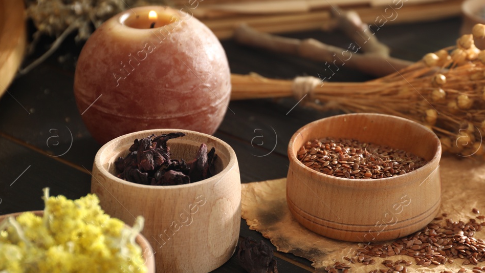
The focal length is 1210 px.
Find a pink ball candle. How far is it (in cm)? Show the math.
Pixel: (152, 75)
Edges: (75, 82), (227, 68)
Apparent size = sqrt((227 - 75)^2 + (82 - 68)^2) = 153 px
True size ≈ 7.8 cm
Distance = focal length * true size / apparent size = 1210 * 7.8 / 153 = 61.7 cm
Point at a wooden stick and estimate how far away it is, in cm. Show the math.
Pixel: (320, 51)
Edges: (235, 34), (410, 64)
Apparent size = sqrt((410 - 235)^2 + (64 - 34)^2) = 178 px
True size ≈ 11.0 cm
Distance = focal length * true size / apparent size = 1210 * 11.0 / 178 = 74.8 cm
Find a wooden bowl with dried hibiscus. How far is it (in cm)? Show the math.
Pixel: (174, 195)
Edges: (116, 138), (231, 255)
Apparent size = sqrt((231 - 116)^2 + (255 - 138)^2) = 164 px
True size ≈ 7.4 cm
Distance = focal length * true size / apparent size = 1210 * 7.4 / 164 = 54.6 cm
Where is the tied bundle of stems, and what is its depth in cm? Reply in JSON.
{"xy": [468, 99], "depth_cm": 63.5}
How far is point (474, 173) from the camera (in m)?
0.64
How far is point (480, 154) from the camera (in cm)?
64.8
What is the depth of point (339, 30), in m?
0.81
